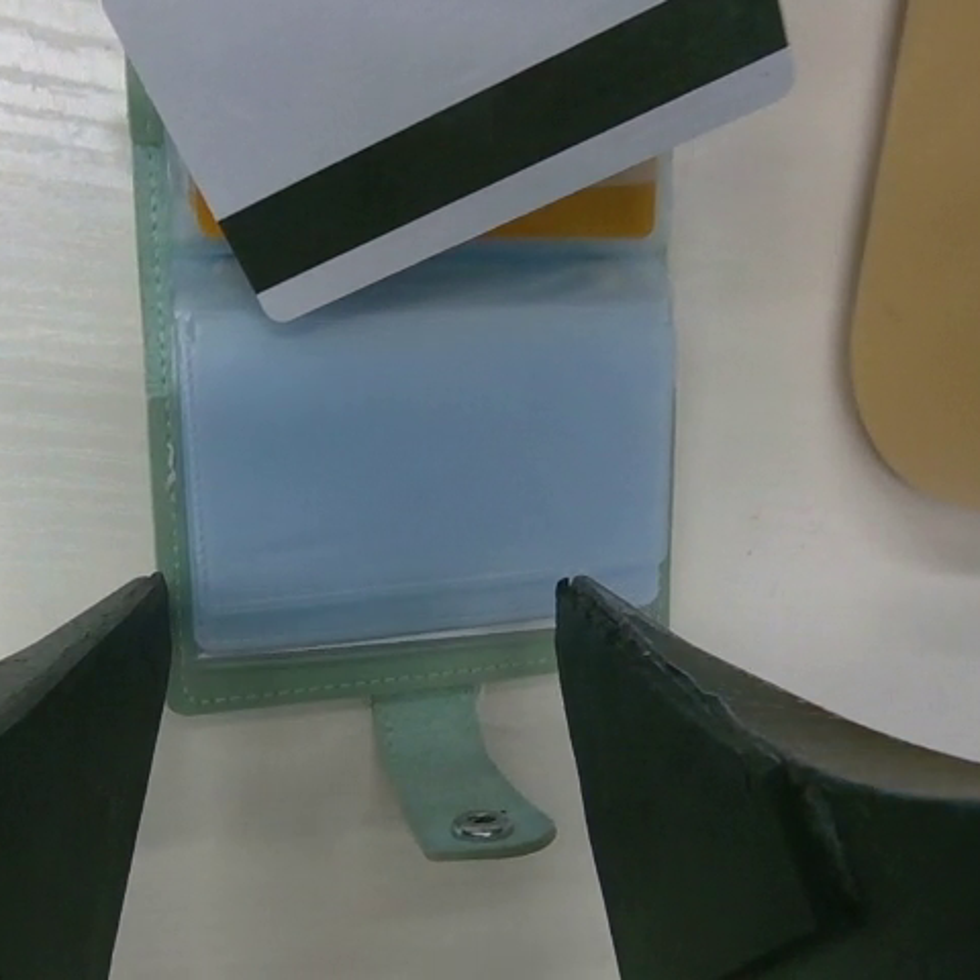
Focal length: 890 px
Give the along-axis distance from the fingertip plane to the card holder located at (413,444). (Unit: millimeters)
28 mm

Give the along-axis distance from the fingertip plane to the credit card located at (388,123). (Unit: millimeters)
38 mm

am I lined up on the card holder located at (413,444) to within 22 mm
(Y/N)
Y

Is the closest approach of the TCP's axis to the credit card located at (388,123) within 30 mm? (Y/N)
N

